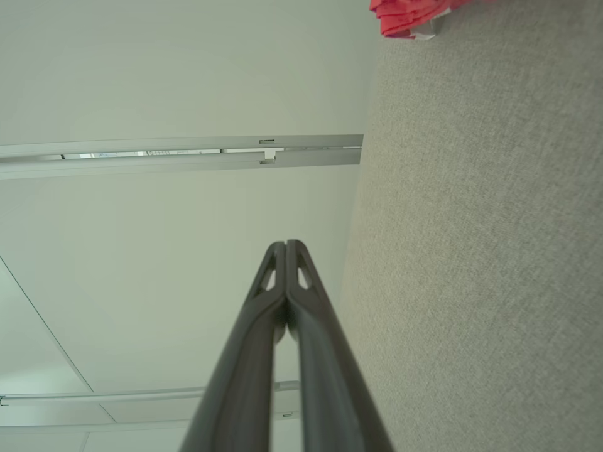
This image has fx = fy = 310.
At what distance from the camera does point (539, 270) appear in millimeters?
The camera is 153 millimetres from point (539, 270).

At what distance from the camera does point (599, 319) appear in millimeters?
The camera is 128 millimetres from point (599, 319).

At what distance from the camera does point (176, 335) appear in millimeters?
The camera is 1006 millimetres from point (176, 335).

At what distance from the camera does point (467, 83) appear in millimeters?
The camera is 196 millimetres from point (467, 83).

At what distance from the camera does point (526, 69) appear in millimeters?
The camera is 154 millimetres from point (526, 69).

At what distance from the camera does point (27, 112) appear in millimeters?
The camera is 590 millimetres from point (27, 112).

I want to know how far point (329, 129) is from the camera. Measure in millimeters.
Approximately 724 millimetres.

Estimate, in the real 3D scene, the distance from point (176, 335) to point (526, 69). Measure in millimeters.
Close to 1094 millimetres.

